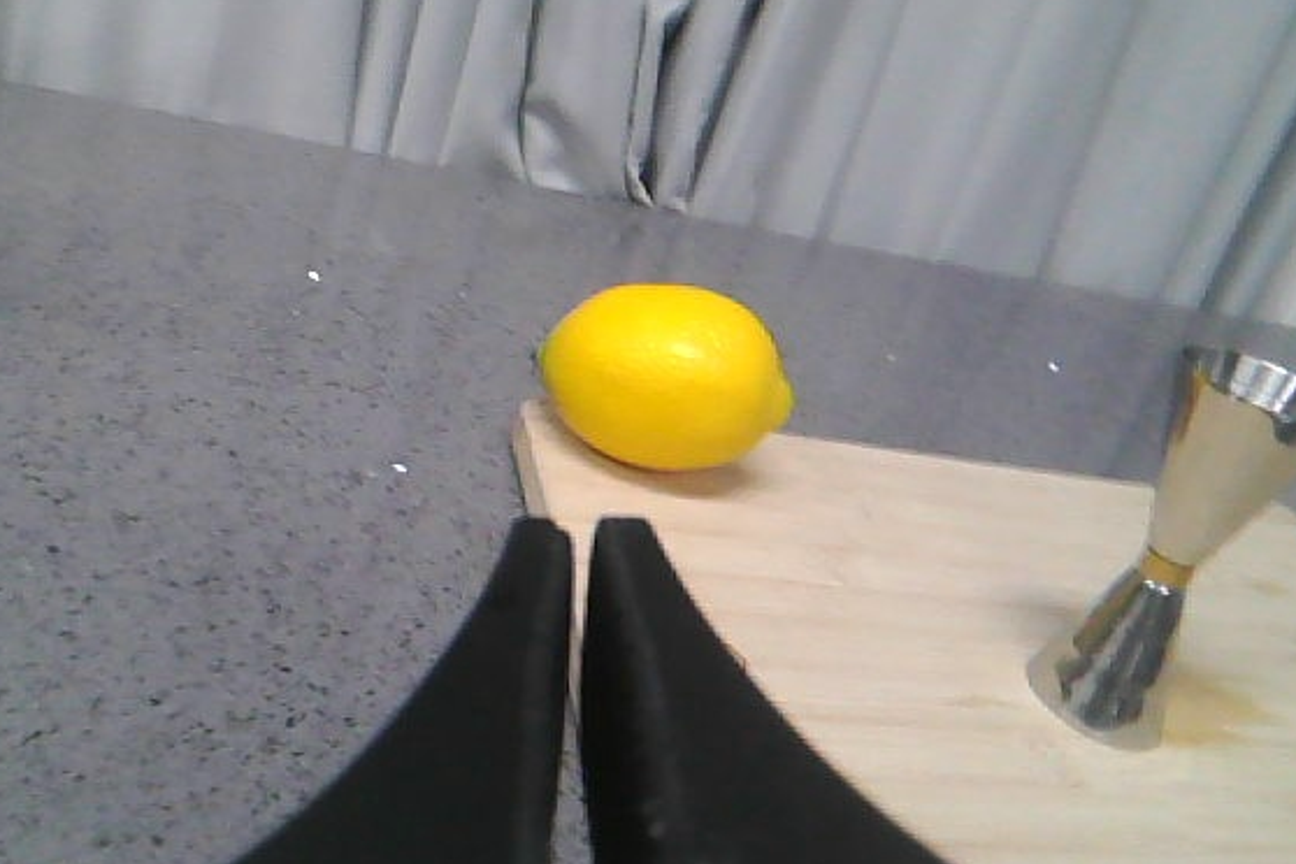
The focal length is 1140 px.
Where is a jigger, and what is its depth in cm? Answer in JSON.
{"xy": [1250, 419], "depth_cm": 30.1}
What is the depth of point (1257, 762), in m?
0.352
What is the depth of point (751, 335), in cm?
38.9
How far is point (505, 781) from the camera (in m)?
0.069
